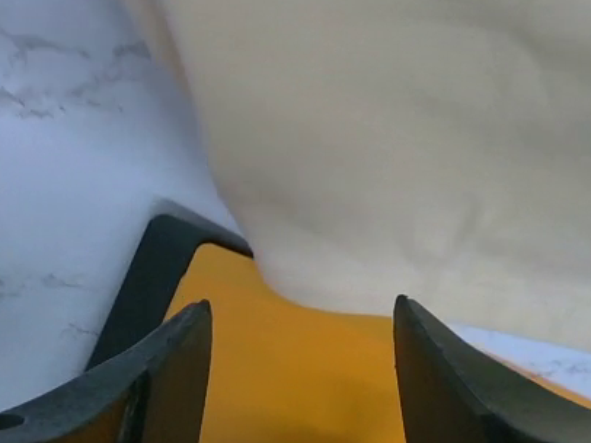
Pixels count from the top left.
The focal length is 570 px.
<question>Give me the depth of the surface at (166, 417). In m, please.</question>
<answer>0.099</answer>
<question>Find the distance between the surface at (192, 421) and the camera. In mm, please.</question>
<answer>122</answer>
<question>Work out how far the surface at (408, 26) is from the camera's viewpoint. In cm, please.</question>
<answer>17.5</answer>
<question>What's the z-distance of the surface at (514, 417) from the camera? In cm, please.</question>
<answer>7.3</answer>
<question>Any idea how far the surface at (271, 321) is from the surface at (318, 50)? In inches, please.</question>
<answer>4.2</answer>
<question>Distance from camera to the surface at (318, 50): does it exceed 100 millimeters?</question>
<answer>Yep</answer>
